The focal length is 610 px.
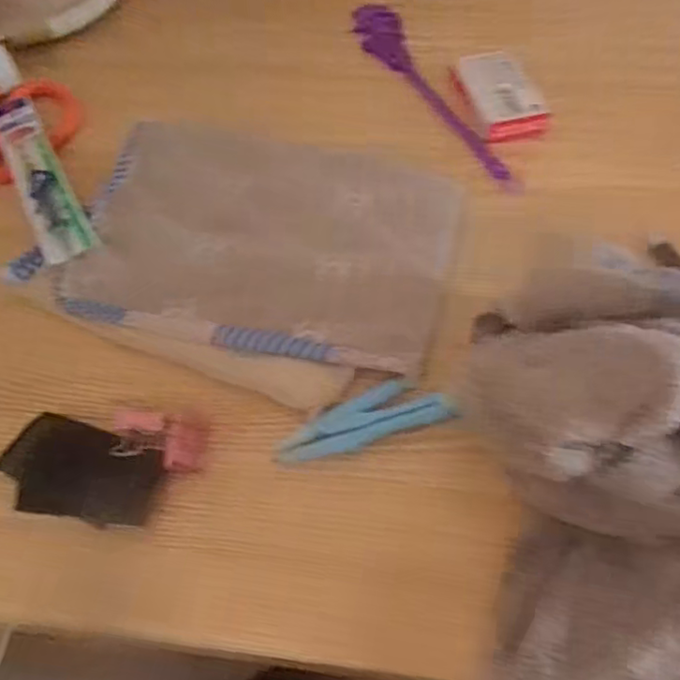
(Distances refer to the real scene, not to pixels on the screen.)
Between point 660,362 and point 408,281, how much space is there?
0.139m

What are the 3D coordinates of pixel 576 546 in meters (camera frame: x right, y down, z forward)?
(0.086, 0.075, 0.219)

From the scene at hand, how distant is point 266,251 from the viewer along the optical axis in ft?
1.003

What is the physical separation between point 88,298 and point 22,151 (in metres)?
0.127

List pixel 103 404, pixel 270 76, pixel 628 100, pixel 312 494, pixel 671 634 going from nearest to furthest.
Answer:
pixel 671 634 < pixel 312 494 < pixel 103 404 < pixel 628 100 < pixel 270 76

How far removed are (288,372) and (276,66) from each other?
0.346 metres

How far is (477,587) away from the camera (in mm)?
221

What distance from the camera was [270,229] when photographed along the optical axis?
1.028 ft

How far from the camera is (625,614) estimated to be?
19.5cm

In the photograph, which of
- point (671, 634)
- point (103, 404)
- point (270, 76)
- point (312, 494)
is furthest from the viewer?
point (270, 76)

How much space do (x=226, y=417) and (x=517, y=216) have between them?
0.591 ft

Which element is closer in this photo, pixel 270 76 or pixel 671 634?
pixel 671 634

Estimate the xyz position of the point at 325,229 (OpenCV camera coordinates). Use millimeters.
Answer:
(-7, -55, 308)

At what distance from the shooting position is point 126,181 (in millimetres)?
332

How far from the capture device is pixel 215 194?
32.8 centimetres

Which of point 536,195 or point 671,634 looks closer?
point 671,634

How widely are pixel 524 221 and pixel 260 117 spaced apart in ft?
0.944

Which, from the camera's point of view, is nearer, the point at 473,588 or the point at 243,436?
the point at 473,588

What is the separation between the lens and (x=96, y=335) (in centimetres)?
29.1

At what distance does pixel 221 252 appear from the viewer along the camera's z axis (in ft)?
1.009

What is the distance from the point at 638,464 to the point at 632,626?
56 mm

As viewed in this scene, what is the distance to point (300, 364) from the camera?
270 mm

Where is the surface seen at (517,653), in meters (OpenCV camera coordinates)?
(0.058, 0.102, 0.197)
